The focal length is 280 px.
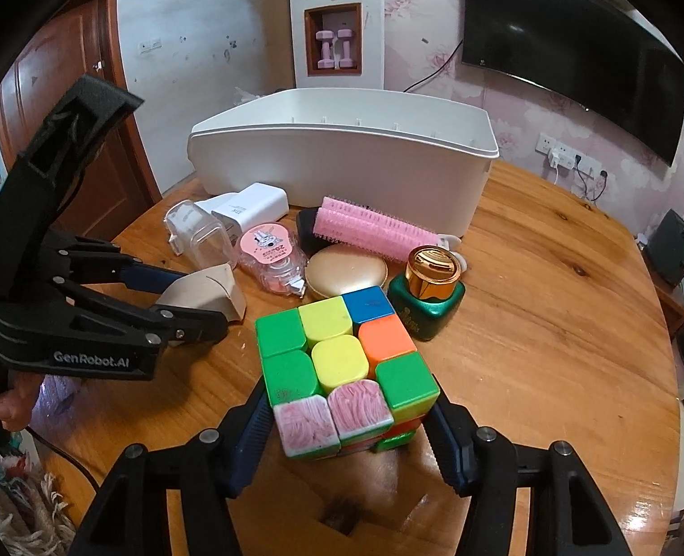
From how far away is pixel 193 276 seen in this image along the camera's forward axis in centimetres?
16.0

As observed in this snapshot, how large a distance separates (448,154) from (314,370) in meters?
0.157

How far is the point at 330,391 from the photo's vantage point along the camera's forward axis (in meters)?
0.087

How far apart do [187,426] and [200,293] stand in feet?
0.256

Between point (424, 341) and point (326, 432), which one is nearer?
point (326, 432)

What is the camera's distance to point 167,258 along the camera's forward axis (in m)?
0.222

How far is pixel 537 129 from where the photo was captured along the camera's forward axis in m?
0.862

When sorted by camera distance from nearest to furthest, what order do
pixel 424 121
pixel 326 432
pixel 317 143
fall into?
pixel 326 432 < pixel 317 143 < pixel 424 121

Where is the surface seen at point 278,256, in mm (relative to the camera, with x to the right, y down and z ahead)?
(-44, -15, 187)

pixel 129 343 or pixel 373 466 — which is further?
pixel 373 466

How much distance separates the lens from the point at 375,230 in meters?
0.170

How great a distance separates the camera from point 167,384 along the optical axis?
5.40 inches

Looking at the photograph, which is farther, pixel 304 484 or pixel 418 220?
pixel 418 220

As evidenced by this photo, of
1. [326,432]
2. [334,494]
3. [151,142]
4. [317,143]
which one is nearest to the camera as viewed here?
[326,432]

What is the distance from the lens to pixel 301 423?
7.8 centimetres

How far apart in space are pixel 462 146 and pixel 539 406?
0.169 metres

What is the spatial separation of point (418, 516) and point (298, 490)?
58mm

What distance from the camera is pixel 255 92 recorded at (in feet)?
6.630

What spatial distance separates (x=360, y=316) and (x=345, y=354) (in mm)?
17

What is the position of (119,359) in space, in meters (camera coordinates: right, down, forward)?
(-0.091, 0.030, 0.082)

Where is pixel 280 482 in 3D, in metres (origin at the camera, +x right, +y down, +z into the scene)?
(-0.030, 0.095, 0.103)

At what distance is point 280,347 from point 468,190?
16.5 cm

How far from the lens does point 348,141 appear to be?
0.609ft
